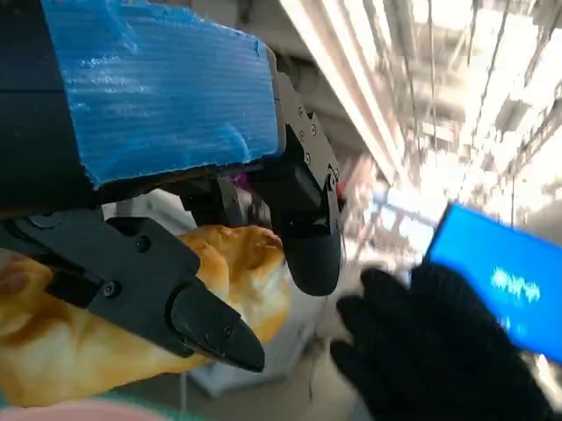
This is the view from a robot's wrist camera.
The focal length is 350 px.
From the viewpoint of this shot, is the spot at pixel x=353, y=147 under 10 m away?
a. Yes
b. No
a
Given the spot at pixel x=380, y=41 and the spot at pixel x=204, y=393, return the one closer to the camera.
a. the spot at pixel x=204, y=393
b. the spot at pixel x=380, y=41
a
By what amount is the spot at pixel x=340, y=127 deeper than the spot at pixel x=500, y=76?
a. 1.16 m
b. 1.76 m
b
Compare the depth of the spot at pixel x=475, y=172 and the spot at pixel x=414, y=58. Which is farther?
a. the spot at pixel x=475, y=172
b. the spot at pixel x=414, y=58
a
For the log: distance between the spot at pixel x=353, y=147 and the spot at pixel x=500, y=76?
a. 16.22 m
b. 4.10 m
c. 2.06 m
d. 8.15 m
c
